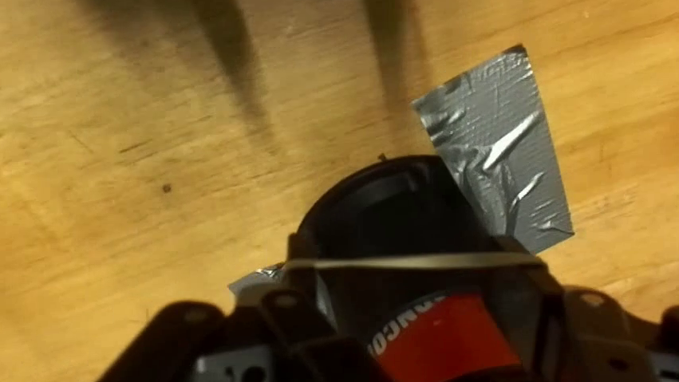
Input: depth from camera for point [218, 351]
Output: Close to 0.110m.
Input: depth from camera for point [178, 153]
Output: Close to 0.231m.
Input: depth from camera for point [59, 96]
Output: Close to 0.205m.
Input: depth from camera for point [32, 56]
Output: Close to 0.194m.
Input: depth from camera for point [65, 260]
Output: Close to 0.251m.
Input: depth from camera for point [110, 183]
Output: Close to 0.232m.
